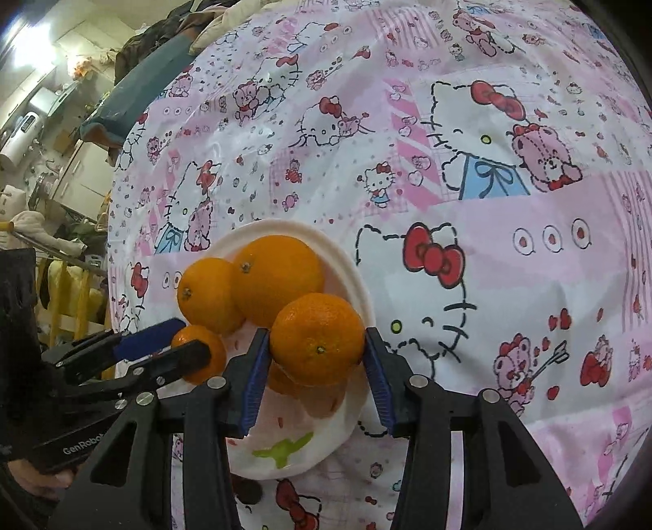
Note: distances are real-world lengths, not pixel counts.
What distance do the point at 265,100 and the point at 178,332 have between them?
298 millimetres

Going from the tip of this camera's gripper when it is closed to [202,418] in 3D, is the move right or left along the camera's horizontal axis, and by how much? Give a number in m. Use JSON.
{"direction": "left", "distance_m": 0.035}

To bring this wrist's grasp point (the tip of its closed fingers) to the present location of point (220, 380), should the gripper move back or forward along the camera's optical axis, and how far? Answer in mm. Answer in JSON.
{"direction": "back", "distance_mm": 51}

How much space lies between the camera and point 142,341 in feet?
0.47

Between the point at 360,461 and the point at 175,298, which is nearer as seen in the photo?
the point at 360,461

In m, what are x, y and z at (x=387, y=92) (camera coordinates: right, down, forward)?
(0.072, -0.178, 0.197)

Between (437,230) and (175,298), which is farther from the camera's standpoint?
(175,298)

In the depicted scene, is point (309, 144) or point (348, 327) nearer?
point (348, 327)

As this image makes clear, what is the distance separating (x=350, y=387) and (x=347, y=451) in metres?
0.05

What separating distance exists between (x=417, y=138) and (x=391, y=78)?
10.0cm

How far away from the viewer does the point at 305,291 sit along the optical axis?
14.9 cm

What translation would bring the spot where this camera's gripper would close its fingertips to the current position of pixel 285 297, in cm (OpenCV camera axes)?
(-1.8, -2.1, 1.5)

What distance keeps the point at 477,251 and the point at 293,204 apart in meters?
0.15

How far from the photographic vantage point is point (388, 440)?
120mm

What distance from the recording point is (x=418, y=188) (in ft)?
0.51

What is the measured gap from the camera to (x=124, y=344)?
0.431 ft

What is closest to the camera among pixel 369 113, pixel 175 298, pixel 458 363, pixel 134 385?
pixel 134 385

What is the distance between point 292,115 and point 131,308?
1.025 feet

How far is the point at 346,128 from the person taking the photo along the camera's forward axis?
0.20 meters

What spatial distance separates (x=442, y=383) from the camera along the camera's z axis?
11.6 cm

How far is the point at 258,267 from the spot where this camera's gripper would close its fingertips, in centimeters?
5.5

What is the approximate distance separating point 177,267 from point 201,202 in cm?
7.9

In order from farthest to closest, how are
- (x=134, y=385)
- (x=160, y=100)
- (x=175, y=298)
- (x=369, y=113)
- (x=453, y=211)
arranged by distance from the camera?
(x=160, y=100), (x=175, y=298), (x=369, y=113), (x=453, y=211), (x=134, y=385)

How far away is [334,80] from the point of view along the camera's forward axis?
211 mm

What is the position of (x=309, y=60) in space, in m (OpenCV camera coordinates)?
(-0.008, -0.284, 0.251)

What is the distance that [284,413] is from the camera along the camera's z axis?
0.522 feet

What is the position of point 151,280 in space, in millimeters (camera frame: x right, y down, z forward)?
(-200, 11, 260)
